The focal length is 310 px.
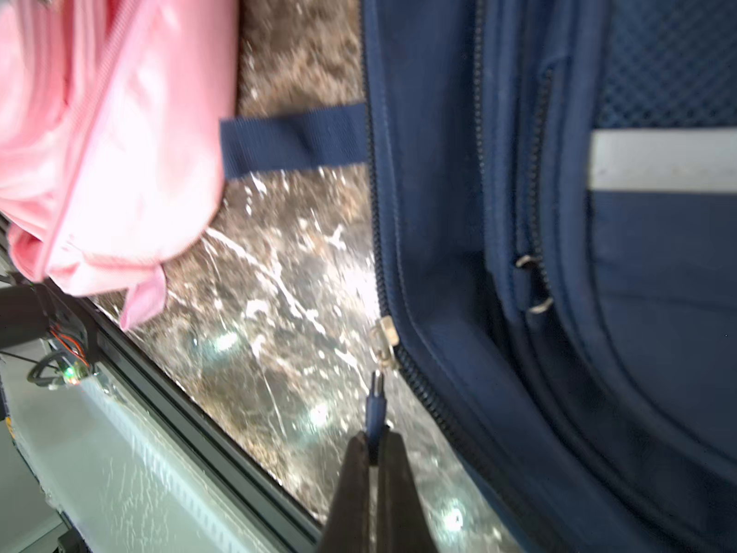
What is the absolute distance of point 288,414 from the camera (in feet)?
0.695

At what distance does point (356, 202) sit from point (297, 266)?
0.052m

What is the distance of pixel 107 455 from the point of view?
1.323 ft

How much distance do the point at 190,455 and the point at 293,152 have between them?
0.933 feet

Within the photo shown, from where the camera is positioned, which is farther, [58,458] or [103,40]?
[58,458]

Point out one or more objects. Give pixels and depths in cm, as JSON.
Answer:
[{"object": "pink backpack", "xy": [78, 144], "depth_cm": 15.7}]

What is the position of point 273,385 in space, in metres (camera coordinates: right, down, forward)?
(-0.064, 0.069, 0.213)

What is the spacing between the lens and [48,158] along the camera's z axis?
18.8 cm

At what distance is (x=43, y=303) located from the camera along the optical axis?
346mm

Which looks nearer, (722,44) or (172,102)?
(722,44)

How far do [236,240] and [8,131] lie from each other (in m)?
0.126

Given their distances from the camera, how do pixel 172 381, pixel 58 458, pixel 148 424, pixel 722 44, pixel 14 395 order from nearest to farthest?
1. pixel 722 44
2. pixel 172 381
3. pixel 148 424
4. pixel 58 458
5. pixel 14 395

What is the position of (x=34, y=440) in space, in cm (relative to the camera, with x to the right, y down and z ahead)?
(-61.4, 28.1, 57.9)

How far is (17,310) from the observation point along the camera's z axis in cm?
33.4

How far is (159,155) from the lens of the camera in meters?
0.164

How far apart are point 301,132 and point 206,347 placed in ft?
0.575

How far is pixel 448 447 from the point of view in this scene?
15.5 cm

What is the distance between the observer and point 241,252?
20.0cm
